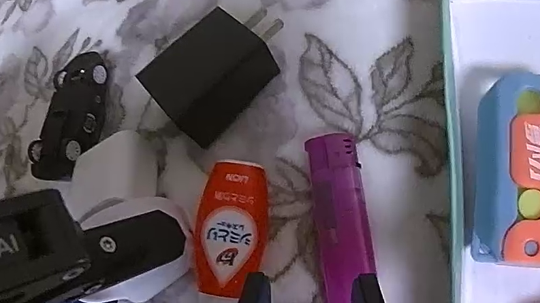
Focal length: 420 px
Sliding the black charger block at pixel column 213, row 70 over to the purple lighter at pixel column 345, row 246 would move it in the image in this vertical direction: down.
If the robot picked up the black charger block at pixel column 213, row 70, it would carry it to the purple lighter at pixel column 345, row 246 by moving it to the right in the frame.
